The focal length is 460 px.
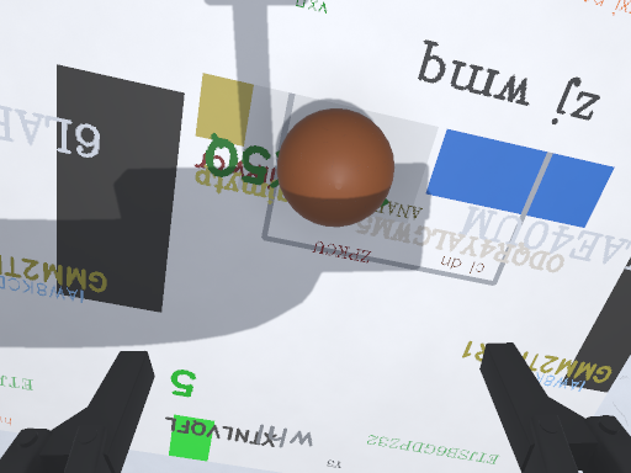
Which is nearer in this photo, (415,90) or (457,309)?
(415,90)

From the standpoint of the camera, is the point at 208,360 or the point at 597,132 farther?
the point at 208,360

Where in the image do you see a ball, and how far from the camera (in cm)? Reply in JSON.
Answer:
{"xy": [335, 168], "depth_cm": 23.1}

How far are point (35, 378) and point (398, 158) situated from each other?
327 millimetres

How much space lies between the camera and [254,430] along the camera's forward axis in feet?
1.272

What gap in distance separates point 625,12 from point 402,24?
5.00 inches

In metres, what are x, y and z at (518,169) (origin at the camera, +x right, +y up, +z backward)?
(0.131, 0.044, -0.299)

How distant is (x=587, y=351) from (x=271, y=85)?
30.8 cm

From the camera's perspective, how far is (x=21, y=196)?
0.304 m

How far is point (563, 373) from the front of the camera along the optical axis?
366mm

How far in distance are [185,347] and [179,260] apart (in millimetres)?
75

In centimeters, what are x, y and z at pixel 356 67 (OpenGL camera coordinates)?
(2.4, 10.1, -27.4)

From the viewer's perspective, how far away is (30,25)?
263 millimetres

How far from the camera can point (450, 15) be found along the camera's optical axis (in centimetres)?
26.3

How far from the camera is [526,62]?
0.896 feet

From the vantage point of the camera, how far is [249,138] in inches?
11.42

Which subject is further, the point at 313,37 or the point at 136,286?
the point at 136,286

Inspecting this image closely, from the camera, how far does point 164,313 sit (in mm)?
341
